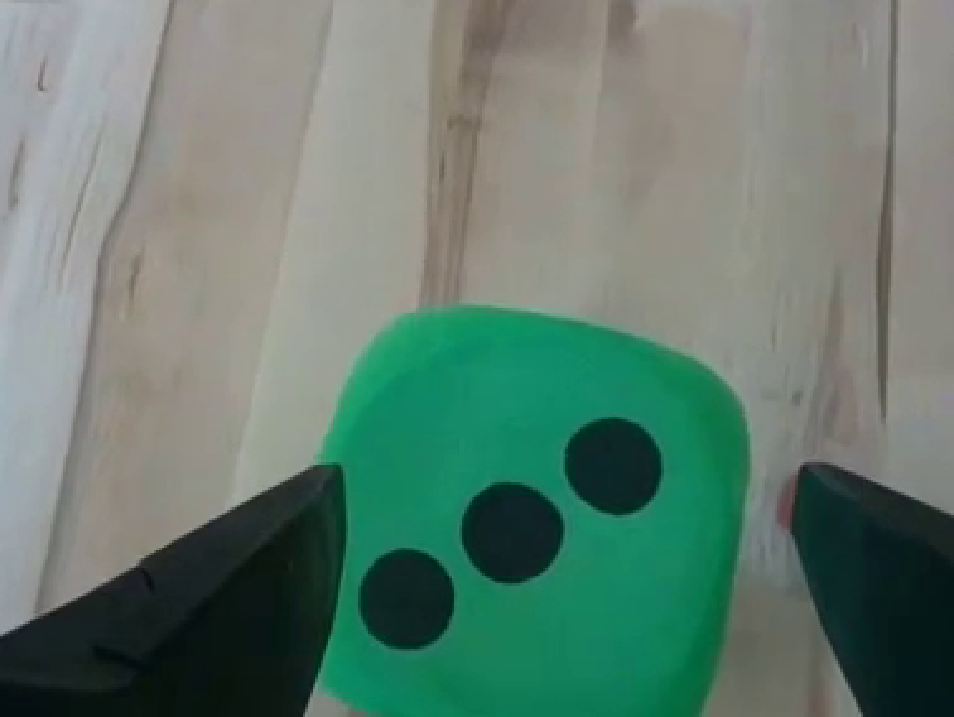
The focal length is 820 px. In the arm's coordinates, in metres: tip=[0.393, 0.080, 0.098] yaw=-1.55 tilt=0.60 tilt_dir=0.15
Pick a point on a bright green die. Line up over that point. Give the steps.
Bright green die: pixel (533, 531)
Going straight down, the gripper lands at: (578, 506)
Error right in the picture ~ -0.008 m
Error up in the picture ~ -0.004 m
Picture right, in the arm's axes = (cos(yaw), sin(yaw)) = (cos(-1.55), sin(-1.55)) = (0.021, -1.000)
Picture up, in the arm's axes = (-sin(yaw), cos(yaw)) = (1.000, 0.021)
Move = error right * picture right + error up * picture up = -0.008 * (0.021, -1.000) + (-0.004) * (1.000, 0.021) = (-0.004, 0.008) m
Goal = tip + move = (0.393, 0.080) + (-0.004, 0.008) = (0.389, 0.088) m
Length of the move = sqrt((-0.004)**2 + 0.008**2) = 0.009 m
Lined up already (within 0.02 m)? 0.009 < 0.02, so yes
